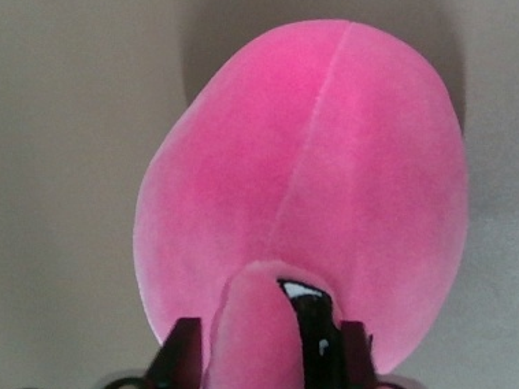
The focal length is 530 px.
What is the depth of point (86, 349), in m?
0.454
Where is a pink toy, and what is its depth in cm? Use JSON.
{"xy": [307, 182], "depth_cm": 17.0}
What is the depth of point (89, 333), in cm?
44.2
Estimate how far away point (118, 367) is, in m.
0.449
